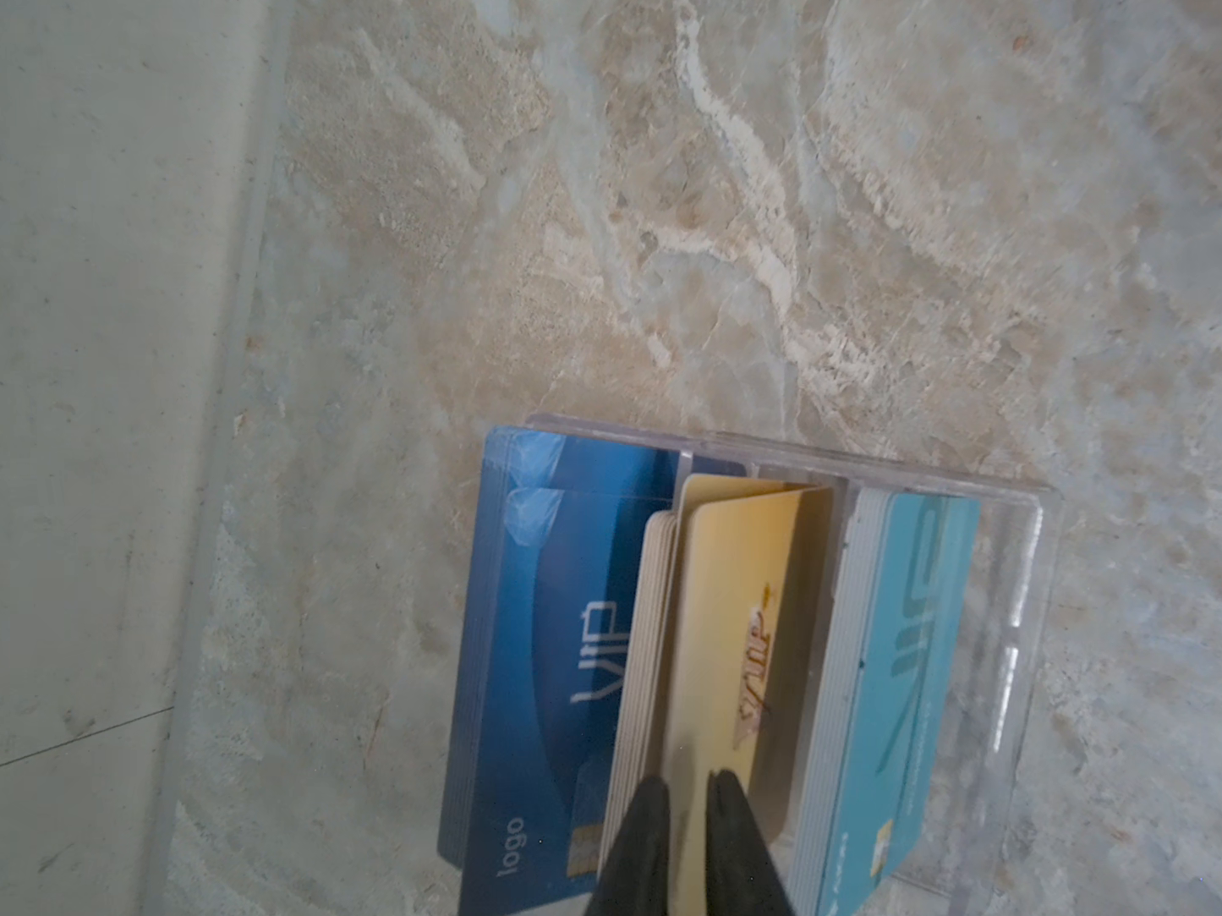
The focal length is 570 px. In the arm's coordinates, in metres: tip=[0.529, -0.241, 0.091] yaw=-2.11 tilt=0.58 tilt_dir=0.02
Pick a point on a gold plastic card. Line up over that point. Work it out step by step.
Gold plastic card: pixel (736, 623)
Where the gripper would land: (712, 752)
Offset right in the image ≈ 0.004 m
Offset up in the image ≈ 0.024 m
Image right, in the arm's axes = (cos(yaw), sin(yaw)) = (cos(-2.11), sin(-2.11)) = (-0.513, -0.858)
Image up, in the arm's axes = (-sin(yaw), cos(yaw)) = (0.858, -0.513)
Move = offset right * image right + offset up * image up = 0.004 * (-0.513, -0.858) + 0.024 * (0.858, -0.513) = (0.019, -0.016) m
New position = tip + move = (0.529, -0.241) + (0.019, -0.016) = (0.548, -0.257) m
Length of the move = sqrt(0.019^2 + (-0.016)^2) = 0.025 m
Lined up before the move (within 0.02 m)? 0.025 >= 0.02, so no
